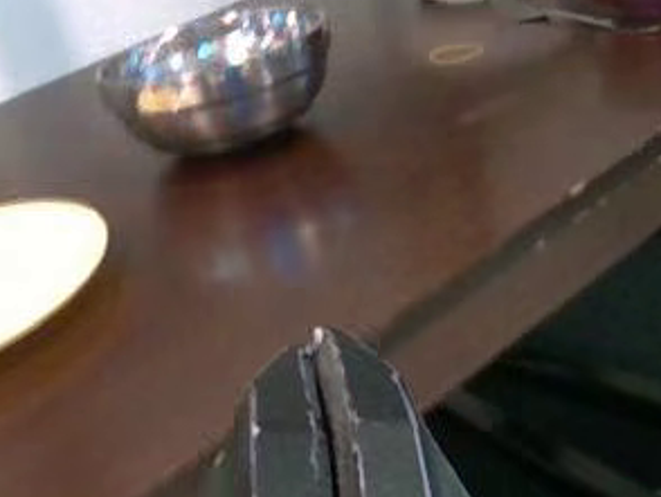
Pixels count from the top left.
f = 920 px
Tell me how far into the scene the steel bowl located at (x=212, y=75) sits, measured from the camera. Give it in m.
0.57 m, roughly.
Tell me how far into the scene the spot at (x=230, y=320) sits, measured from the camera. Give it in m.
0.42 m, roughly.
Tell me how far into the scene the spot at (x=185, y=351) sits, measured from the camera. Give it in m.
0.41 m, roughly.
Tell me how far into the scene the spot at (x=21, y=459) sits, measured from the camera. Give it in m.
0.36 m, roughly.
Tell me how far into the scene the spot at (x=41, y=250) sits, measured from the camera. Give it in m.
0.52 m, roughly.
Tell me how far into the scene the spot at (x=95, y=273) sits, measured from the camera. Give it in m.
0.49 m, roughly.
